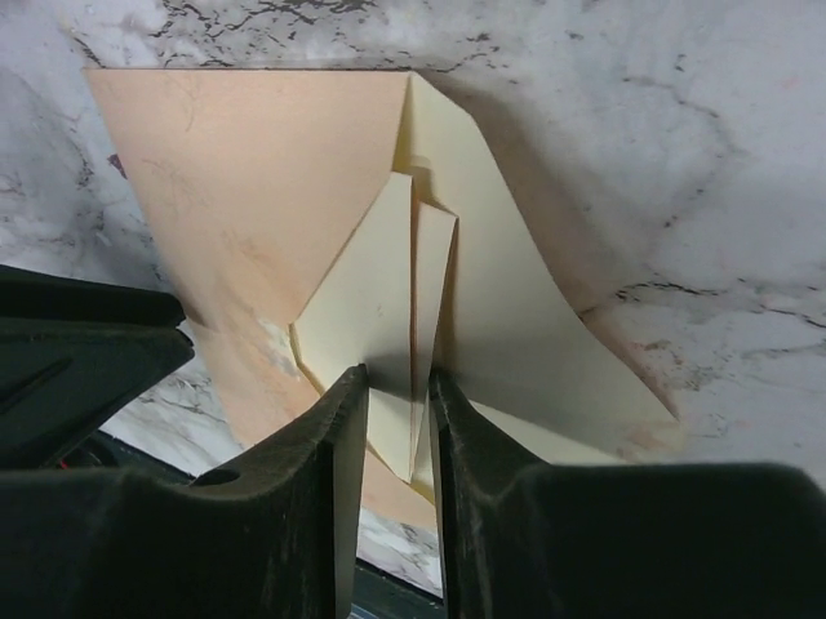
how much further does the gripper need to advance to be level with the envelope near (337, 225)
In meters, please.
0.020 m
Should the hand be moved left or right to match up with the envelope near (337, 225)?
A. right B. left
B.
